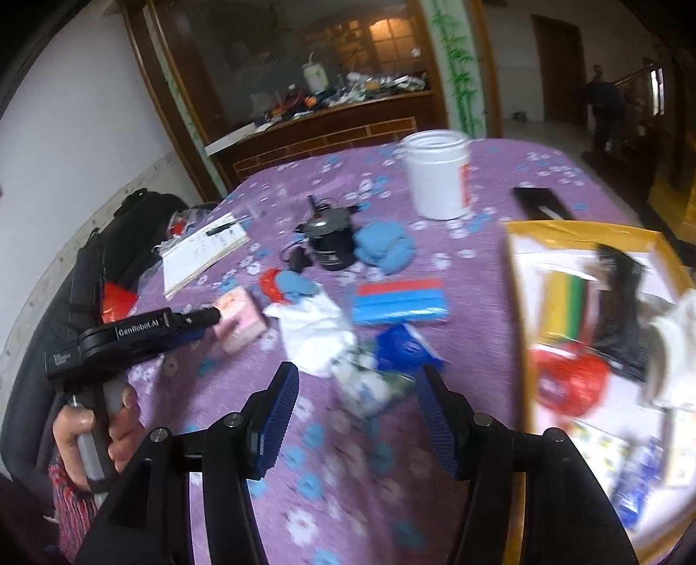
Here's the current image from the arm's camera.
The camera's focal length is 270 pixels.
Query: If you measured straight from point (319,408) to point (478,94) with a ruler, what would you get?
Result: about 1376mm
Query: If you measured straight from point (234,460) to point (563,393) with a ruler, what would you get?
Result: about 185mm
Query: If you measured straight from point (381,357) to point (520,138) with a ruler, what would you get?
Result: about 3591mm
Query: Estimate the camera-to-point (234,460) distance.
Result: about 58mm
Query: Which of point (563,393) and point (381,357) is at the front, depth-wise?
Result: point (563,393)
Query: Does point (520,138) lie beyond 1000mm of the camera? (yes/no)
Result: yes
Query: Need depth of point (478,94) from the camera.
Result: about 869mm
